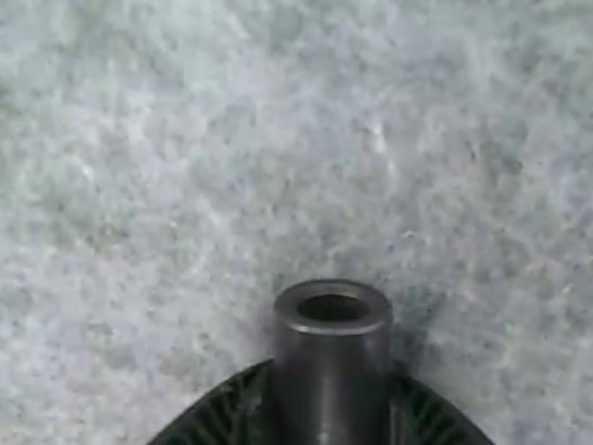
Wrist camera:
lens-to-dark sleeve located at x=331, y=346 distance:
10 centimetres.
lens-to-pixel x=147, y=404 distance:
13 centimetres.
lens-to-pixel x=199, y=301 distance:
12 centimetres.
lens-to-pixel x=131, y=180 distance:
12 centimetres.
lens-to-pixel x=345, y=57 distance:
11 centimetres.
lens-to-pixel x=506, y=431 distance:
12 centimetres.
